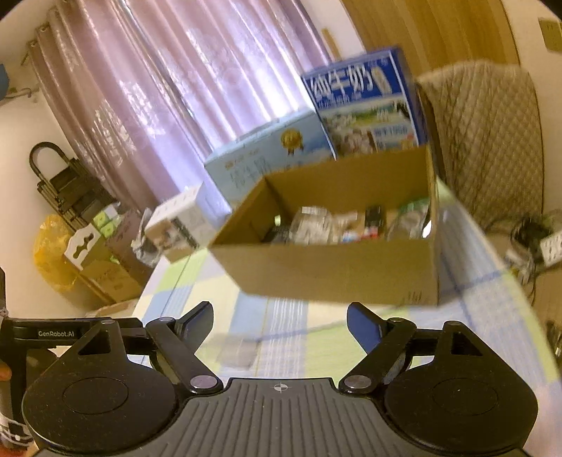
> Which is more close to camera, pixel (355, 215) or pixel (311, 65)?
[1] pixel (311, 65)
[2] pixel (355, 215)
2
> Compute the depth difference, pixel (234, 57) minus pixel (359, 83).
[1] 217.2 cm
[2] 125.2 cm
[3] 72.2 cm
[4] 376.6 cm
3
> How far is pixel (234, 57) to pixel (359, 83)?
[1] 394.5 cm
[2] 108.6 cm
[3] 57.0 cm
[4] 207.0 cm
2
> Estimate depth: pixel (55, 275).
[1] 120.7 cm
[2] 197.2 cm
1
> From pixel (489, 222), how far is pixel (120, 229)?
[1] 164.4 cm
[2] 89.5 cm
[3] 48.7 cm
1
